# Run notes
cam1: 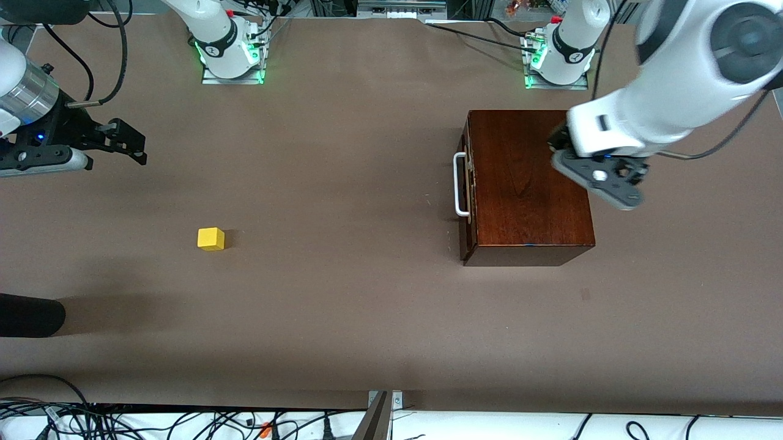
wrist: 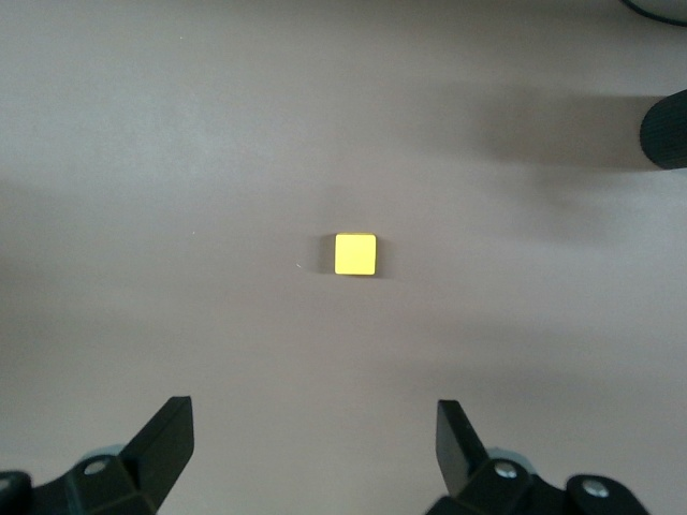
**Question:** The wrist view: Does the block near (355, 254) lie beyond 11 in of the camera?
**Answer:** Yes

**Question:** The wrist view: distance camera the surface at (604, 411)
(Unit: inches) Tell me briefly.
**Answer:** Roughly 23.1 in.

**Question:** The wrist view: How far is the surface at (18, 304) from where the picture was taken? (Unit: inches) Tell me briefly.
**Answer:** Its depth is about 22.8 in.

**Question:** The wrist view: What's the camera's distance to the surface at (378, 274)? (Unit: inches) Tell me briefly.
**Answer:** 22.4 in or so.

